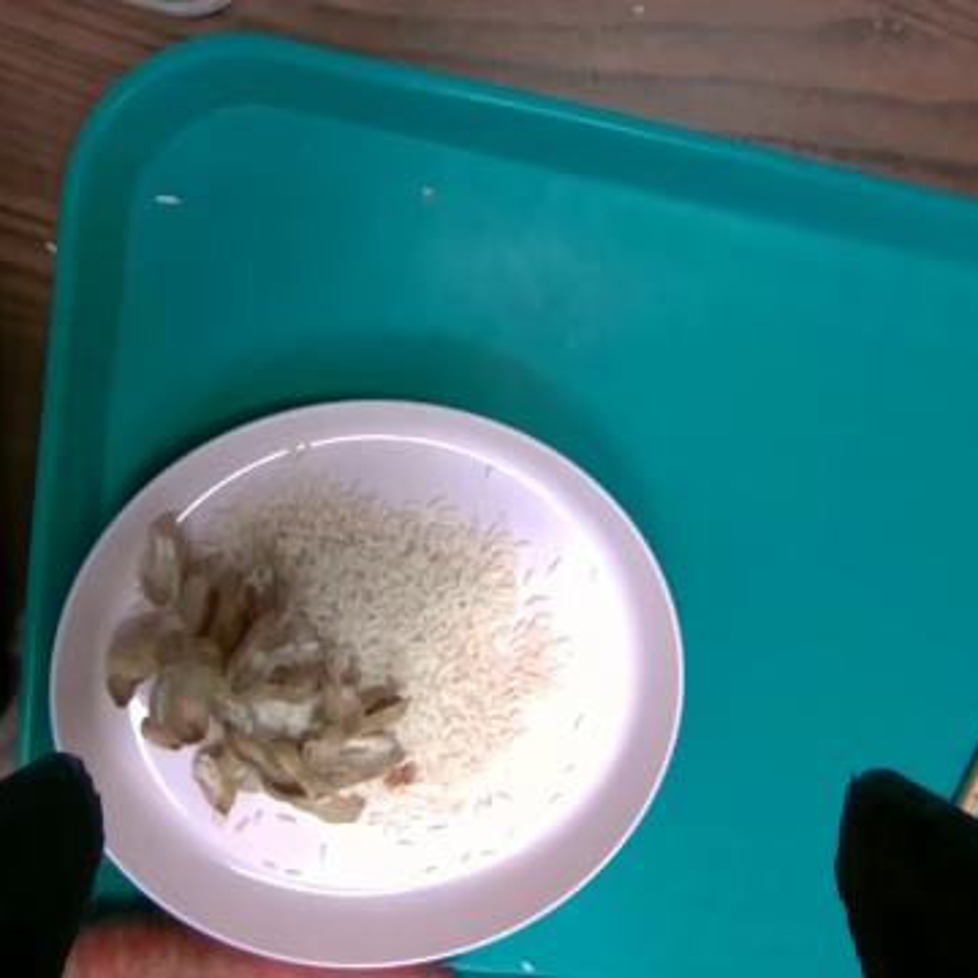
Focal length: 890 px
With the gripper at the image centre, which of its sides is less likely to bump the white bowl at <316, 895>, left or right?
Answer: right
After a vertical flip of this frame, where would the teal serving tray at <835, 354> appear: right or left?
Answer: right
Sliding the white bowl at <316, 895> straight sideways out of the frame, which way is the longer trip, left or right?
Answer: right
